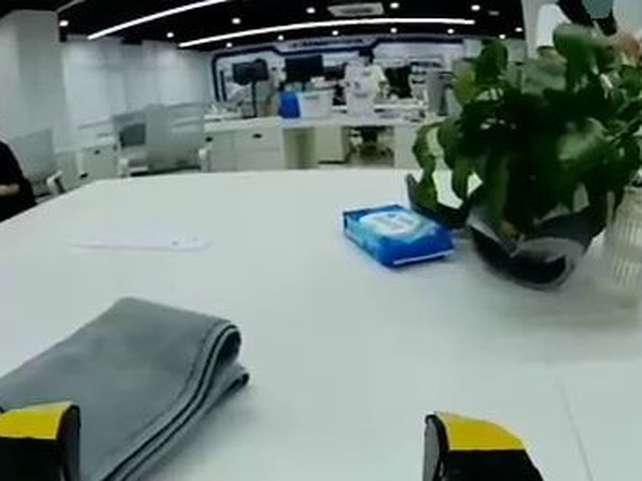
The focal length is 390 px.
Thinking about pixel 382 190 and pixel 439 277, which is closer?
pixel 439 277

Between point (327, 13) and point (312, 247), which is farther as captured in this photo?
point (327, 13)

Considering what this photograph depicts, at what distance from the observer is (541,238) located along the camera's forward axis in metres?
0.402

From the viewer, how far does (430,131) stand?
0.584 m

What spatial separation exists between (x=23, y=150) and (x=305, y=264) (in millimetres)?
2376

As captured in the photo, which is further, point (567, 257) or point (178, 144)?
point (178, 144)

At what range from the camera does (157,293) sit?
46.1 cm

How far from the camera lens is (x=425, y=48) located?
18.231ft

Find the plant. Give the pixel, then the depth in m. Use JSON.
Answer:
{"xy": [543, 139], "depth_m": 0.362}

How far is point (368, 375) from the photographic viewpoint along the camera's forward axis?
1.050ft

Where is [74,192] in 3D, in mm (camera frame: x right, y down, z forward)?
(-839, -167, 1143)

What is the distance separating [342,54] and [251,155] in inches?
149.98

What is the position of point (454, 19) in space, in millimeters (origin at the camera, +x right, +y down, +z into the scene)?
(2294, -3445, 5272)

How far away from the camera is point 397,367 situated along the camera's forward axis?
326 mm

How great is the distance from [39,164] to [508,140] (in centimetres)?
262.7

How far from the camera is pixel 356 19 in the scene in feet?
17.758

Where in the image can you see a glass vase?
(630,249)

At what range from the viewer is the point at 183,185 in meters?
1.085

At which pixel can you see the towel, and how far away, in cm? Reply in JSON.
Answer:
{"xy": [122, 378], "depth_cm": 25.7}

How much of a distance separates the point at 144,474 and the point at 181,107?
2.650m
